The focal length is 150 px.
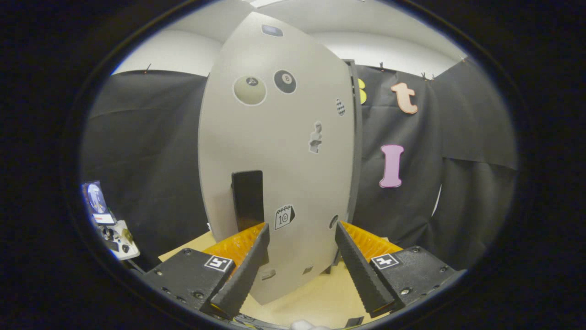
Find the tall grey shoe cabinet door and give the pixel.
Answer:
[275, 151]

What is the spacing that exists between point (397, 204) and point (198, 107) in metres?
1.814

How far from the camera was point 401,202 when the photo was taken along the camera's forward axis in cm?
86.1

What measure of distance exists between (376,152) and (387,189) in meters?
0.294

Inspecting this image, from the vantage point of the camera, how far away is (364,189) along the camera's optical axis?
94.2 centimetres

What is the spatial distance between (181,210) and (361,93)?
1745 mm

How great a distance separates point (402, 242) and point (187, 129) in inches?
80.34

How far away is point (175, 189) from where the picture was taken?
894mm

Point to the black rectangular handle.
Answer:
(248, 199)

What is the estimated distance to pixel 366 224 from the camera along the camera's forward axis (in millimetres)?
956

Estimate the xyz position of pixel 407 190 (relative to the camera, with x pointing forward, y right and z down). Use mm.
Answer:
(843, 771, 160)

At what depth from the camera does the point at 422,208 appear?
796 millimetres

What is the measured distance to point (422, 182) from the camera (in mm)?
794

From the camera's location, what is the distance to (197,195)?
105.0 centimetres

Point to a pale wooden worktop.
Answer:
(316, 298)

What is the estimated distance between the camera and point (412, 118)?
770 millimetres

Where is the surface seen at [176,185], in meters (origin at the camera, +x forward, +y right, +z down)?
(0.906, -0.961, 0.136)
